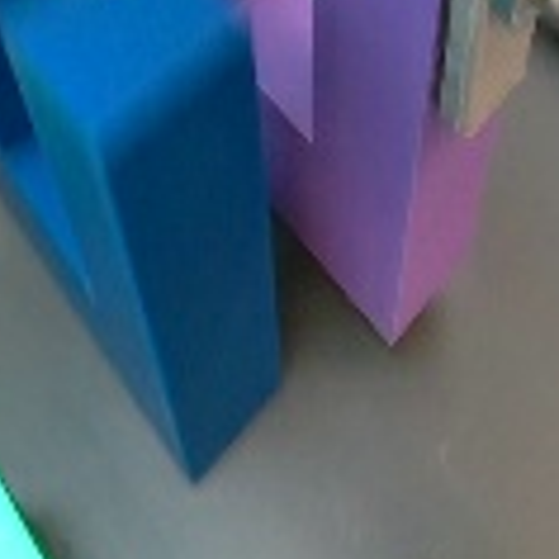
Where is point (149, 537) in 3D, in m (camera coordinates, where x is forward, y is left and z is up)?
(0.191, 0.031, -0.047)

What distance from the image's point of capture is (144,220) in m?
0.126

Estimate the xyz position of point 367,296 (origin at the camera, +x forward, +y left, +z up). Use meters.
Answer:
(0.208, -0.025, -0.003)

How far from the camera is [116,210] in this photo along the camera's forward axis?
0.394 feet

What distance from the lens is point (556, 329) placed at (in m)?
0.208

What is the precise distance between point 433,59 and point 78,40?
0.210 ft

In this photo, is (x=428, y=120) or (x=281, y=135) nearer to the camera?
(x=428, y=120)

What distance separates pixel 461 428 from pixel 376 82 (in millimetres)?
79

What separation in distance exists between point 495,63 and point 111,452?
124mm

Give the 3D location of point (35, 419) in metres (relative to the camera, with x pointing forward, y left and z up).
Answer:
(0.206, 0.063, -0.027)

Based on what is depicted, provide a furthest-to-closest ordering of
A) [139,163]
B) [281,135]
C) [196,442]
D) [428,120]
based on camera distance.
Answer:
[281,135], [196,442], [428,120], [139,163]

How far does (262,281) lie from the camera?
167 millimetres

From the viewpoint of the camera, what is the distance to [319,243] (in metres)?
0.216

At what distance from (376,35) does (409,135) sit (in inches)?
0.71

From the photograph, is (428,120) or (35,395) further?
(35,395)

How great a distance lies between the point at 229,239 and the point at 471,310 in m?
0.092

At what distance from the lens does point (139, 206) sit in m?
0.124

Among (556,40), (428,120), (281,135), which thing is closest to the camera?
(428,120)

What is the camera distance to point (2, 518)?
0.536ft

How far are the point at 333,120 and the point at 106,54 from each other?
73 millimetres

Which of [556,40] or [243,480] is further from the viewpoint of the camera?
[556,40]

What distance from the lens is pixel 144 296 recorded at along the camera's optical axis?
0.137m

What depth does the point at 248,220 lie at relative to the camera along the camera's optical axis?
15.0cm
